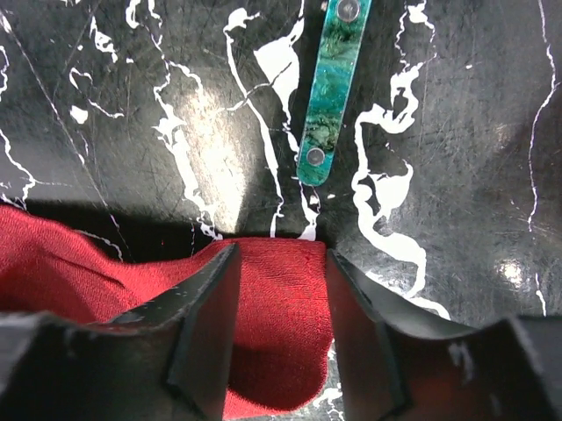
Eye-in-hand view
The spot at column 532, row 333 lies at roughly 1.3 in from the camera.
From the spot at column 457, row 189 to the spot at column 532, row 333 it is 4.3 in.
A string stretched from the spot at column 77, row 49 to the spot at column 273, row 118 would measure 2.9 in.
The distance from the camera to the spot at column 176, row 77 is 4.8 in.
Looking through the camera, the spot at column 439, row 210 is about 5.3 in away.
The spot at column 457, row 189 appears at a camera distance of 5.2 in.
